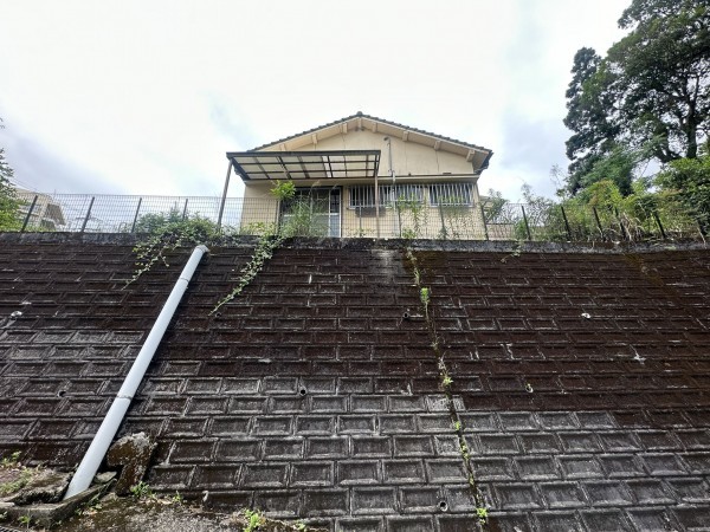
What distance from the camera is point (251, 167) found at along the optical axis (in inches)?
344

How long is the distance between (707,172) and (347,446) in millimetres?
8748

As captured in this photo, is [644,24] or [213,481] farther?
[644,24]

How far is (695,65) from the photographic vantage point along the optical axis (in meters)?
12.9

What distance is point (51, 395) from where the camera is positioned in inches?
117

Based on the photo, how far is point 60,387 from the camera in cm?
303

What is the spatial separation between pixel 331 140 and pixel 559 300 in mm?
8866

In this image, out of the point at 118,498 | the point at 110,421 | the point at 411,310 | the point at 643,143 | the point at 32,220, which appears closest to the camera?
the point at 118,498

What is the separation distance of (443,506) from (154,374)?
2.96 metres

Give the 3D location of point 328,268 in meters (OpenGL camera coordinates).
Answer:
(-0.40, -0.04, -4.55)

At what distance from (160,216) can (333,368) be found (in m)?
4.93

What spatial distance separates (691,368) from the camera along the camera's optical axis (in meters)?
3.36

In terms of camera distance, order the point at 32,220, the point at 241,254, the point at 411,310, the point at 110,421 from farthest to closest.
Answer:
the point at 32,220 → the point at 241,254 → the point at 411,310 → the point at 110,421

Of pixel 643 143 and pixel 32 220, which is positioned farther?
pixel 643 143

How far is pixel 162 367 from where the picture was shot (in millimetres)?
3197

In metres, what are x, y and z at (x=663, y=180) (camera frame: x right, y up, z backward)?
(7.37, 2.05, -7.21)

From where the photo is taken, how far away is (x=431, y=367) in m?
3.29

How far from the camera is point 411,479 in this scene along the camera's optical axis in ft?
7.99

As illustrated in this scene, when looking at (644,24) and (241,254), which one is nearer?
(241,254)

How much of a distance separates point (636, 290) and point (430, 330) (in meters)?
3.22

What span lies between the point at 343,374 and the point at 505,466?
5.35 feet

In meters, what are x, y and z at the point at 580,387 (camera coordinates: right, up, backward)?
(2.36, -1.27, -3.15)

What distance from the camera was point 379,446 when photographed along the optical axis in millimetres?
2639
